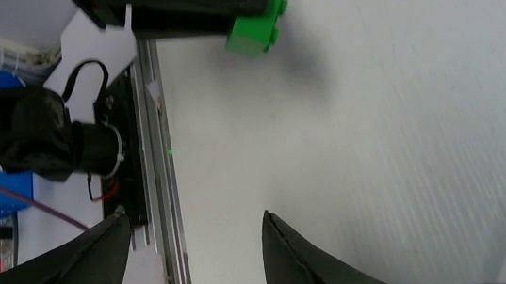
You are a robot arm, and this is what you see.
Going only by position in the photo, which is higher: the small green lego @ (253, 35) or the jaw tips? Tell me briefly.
The small green lego @ (253, 35) is higher in the photo.
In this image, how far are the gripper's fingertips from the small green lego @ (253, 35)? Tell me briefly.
Approximately 10.0 cm.
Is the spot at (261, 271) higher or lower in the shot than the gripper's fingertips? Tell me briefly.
The spot at (261, 271) is lower in the shot.
